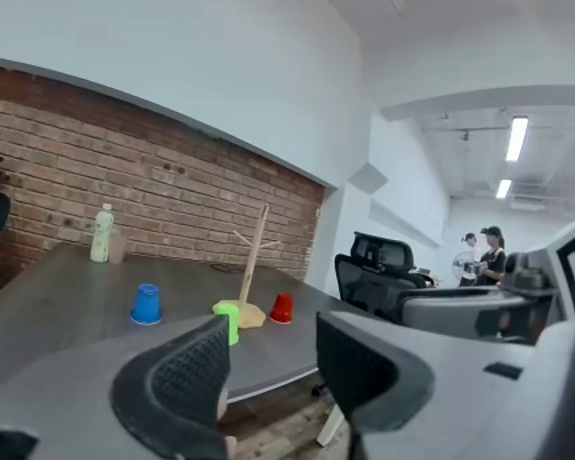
The surface at (315, 64) is how far from the surface at (110, 295)? (Unit: feet)
5.6

the depth at the surface at (415, 96)? (Unit: feet)
4.0

Camera-to-surface at (346, 215) range? (Unit: feet)
4.9

which one closer to camera, the surface at (452, 187) or the surface at (114, 246)?
surface at (114, 246)

Could you estimate how far the surface at (315, 64) is from the camera? (Unit: feet)
3.8

What's the camera depth reading for the surface at (110, 295)? (Unit: feet)
1.4

